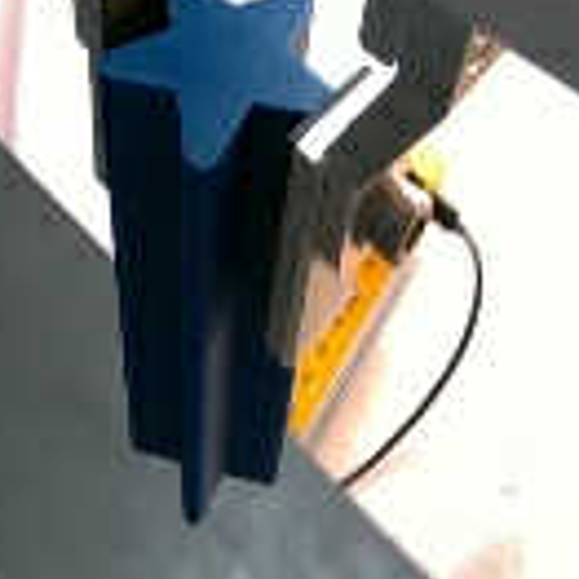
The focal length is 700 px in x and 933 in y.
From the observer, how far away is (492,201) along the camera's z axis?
0.565 meters

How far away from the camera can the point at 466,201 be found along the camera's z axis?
57.9cm

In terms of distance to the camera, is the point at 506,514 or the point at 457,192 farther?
the point at 457,192

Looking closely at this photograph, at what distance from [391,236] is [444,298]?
468mm

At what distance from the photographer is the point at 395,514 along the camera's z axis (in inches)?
19.73

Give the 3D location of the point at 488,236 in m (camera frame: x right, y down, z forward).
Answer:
(0.146, -0.028, 0.556)

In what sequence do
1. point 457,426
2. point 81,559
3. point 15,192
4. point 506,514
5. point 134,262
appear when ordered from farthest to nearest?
point 15,192 → point 457,426 → point 506,514 → point 81,559 → point 134,262

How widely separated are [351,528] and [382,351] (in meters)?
0.162

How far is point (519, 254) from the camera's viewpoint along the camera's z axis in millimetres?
530

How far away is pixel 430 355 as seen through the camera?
1.826ft

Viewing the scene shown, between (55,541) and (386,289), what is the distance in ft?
0.927

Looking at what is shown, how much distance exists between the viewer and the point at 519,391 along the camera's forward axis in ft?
1.567

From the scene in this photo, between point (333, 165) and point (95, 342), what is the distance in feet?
1.306

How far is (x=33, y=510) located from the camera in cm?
39.1

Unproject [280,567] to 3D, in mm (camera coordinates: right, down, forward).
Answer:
(-5, 123, 404)

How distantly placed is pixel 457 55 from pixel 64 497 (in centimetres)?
36.1

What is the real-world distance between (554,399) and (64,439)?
0.305 metres

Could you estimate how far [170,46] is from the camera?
131mm

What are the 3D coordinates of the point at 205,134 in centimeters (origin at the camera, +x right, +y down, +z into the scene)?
(-1.4, -1.9, 11.5)

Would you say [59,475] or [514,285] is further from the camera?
[514,285]

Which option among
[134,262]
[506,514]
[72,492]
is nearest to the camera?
[134,262]

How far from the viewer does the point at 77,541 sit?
1.261ft
